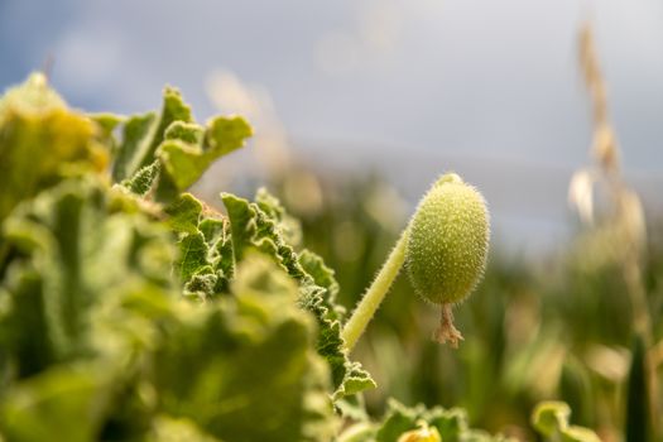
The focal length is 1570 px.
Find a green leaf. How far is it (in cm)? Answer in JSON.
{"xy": [310, 293], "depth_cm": 46.2}
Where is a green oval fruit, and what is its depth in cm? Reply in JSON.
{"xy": [447, 241], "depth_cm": 49.1}
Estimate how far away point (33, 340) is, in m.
0.35
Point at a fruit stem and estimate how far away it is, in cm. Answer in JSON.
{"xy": [375, 293], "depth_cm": 49.9}
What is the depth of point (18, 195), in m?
0.38
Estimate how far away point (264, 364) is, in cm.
35.6
